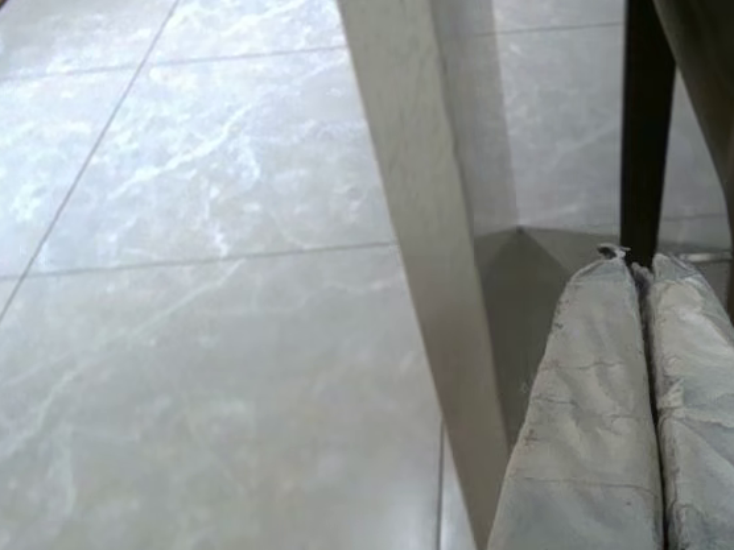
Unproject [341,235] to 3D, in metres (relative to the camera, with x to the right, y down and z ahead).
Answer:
(-0.031, -0.054, 1.250)

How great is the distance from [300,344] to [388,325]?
11.0 centimetres

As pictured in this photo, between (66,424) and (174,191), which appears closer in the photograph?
(66,424)

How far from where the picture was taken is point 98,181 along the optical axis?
1471 millimetres

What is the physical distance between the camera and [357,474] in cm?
93.5

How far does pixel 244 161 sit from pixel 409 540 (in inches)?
30.01

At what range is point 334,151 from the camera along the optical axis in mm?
1419

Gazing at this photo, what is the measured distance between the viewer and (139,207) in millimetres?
1393

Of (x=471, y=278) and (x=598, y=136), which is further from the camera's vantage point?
(x=598, y=136)

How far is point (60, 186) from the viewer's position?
1477mm

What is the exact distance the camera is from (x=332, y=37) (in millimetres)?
1720

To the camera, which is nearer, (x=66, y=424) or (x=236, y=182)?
(x=66, y=424)

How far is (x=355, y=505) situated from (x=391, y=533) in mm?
55

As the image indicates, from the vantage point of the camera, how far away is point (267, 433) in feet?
3.29

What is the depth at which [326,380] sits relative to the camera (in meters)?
1.05

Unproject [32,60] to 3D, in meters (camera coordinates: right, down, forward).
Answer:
(-0.621, -0.407, 1.846)

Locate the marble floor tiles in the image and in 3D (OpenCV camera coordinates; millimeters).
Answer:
(110,281), at (-338, 12, 1270)

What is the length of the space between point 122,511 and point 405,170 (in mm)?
677

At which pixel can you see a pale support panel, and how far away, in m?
(405,147), 0.412 m
